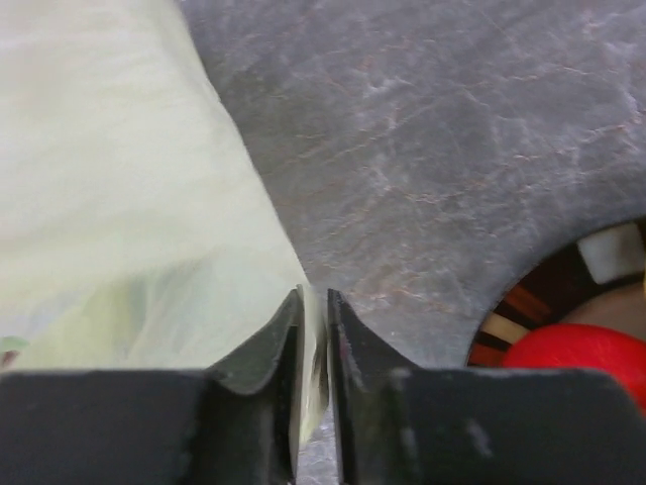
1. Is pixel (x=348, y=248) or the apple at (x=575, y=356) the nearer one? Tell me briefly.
Should be the apple at (x=575, y=356).
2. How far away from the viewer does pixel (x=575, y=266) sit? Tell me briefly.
Its depth is about 0.206 m.
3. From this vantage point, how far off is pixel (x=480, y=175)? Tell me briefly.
0.250 m or so.
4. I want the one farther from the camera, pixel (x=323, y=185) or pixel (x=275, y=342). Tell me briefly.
Pixel (x=323, y=185) is the more distant one.
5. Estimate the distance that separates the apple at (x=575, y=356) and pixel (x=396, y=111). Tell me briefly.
Somewhere around 0.189 m.
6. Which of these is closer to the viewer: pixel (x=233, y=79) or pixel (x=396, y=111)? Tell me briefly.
Pixel (x=396, y=111) is nearer the lens.
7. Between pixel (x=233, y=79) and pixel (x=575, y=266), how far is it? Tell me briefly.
The distance is about 0.299 m.
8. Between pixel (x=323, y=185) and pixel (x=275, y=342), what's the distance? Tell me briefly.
Roughly 0.219 m.
